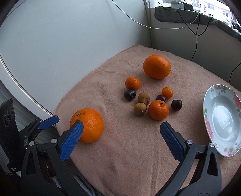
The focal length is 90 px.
Tell me how far it is between the tangerine at (158, 110) and pixel (106, 23).
around 12.6 inches
If I'm looking through this camera, how far away is pixel (148, 58)?
around 8.9 inches
how far apart pixel (157, 24) and pixel (59, 105)
around 22.9 inches
I'd like to know which is nearer the camera: pixel (182, 74) or the tangerine at (158, 110).
the tangerine at (158, 110)
From the camera, how far is pixel (59, 105)?
around 10.5 inches
i need the depth for pixel (106, 23)
around 10.0 inches
